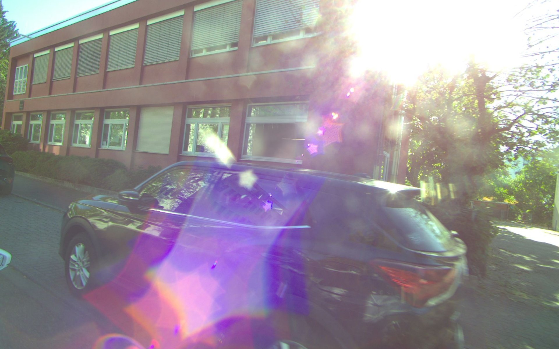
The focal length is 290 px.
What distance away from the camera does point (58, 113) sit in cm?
1689

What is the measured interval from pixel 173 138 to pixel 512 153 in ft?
36.6

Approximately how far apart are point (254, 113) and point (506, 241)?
12537mm

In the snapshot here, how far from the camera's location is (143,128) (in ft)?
41.5

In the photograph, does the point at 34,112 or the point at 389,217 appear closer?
the point at 389,217

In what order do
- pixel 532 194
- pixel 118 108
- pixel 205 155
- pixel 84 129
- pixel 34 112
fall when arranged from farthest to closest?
pixel 532 194, pixel 34 112, pixel 84 129, pixel 118 108, pixel 205 155

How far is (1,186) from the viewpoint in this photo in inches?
332

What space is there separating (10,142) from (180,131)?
12.6m

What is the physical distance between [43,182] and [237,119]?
9.95 meters

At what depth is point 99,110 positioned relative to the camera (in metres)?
14.2

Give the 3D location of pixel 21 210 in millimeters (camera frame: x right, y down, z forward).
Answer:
(-6393, 671, 7091)

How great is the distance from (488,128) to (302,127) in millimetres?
7099

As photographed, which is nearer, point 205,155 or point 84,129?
point 205,155

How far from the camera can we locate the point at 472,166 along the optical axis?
669cm

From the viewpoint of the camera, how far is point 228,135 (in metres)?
9.83

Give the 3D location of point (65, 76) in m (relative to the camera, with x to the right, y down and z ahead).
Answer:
(-12.30, -5.81, 16.45)

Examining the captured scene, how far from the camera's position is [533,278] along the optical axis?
6.48 metres

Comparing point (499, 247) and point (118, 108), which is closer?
point (499, 247)

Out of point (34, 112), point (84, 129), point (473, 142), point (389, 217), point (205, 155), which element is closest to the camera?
point (389, 217)

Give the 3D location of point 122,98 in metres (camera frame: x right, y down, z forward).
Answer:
(-7.14, -3.65, 12.95)

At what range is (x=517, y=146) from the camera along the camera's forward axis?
8.37 meters

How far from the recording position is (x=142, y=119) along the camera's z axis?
12710 mm

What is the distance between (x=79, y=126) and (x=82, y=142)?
133 centimetres
